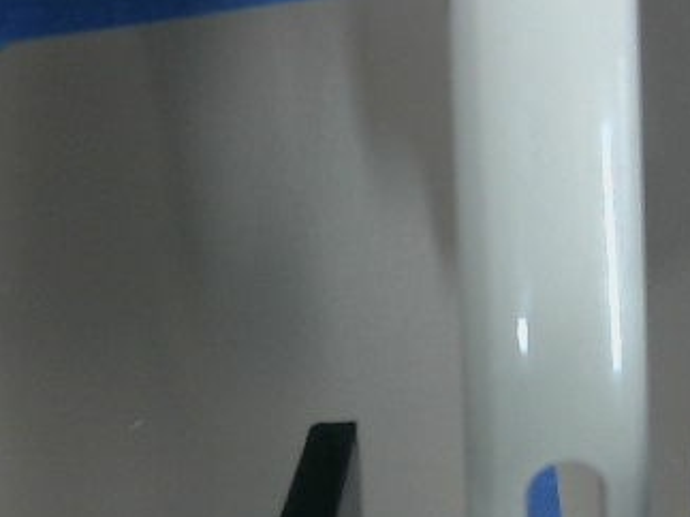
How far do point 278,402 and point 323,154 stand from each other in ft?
0.19

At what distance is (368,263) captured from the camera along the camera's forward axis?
20.6cm

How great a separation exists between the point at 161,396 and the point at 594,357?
11.6 cm

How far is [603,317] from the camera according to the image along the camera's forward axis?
0.13 metres

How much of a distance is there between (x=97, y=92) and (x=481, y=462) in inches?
4.09

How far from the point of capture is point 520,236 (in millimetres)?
131

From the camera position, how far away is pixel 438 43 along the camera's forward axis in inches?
7.32

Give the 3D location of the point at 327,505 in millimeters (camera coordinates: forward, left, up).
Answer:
(124, 2, -30)

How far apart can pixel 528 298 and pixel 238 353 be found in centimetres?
9.7

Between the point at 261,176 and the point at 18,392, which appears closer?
the point at 261,176

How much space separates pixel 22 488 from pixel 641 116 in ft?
0.52

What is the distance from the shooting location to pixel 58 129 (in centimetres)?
19.7

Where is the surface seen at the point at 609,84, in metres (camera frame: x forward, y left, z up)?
(0.128, -0.035, 0.023)

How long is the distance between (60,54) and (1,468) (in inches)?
3.77

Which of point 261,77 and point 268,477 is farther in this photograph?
point 268,477

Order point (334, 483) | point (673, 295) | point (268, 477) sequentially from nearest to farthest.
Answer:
1. point (334, 483)
2. point (673, 295)
3. point (268, 477)

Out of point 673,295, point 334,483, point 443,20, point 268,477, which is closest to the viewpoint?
point 334,483

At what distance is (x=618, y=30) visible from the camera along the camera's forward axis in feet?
0.42

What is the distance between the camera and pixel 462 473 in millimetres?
227

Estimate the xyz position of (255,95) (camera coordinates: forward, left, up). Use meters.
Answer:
(0.192, 0.017, 0.031)

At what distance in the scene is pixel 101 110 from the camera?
0.19 metres

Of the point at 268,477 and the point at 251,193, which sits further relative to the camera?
the point at 268,477

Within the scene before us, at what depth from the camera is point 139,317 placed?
213 millimetres
